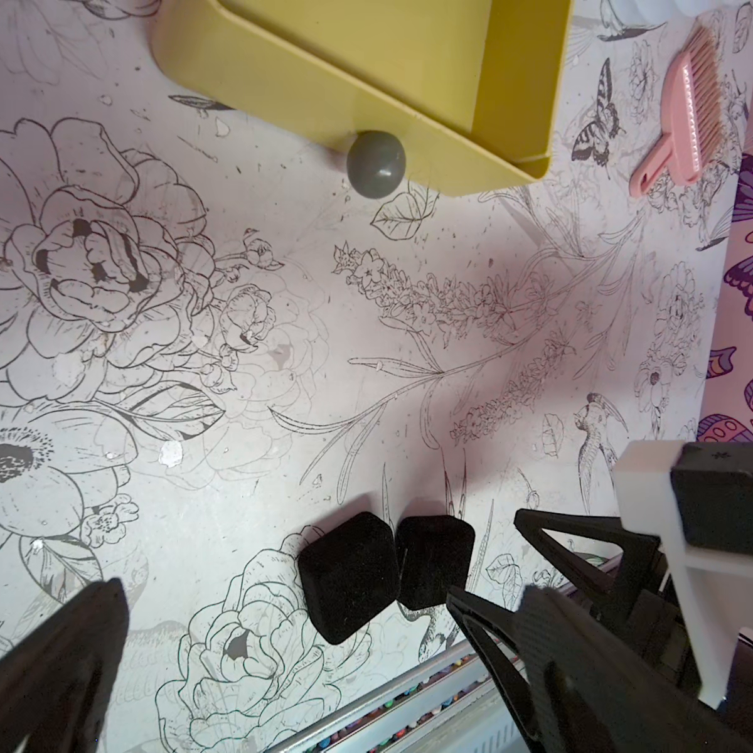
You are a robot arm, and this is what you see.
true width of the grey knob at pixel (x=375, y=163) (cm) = 2.7
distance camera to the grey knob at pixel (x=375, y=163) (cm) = 19.3
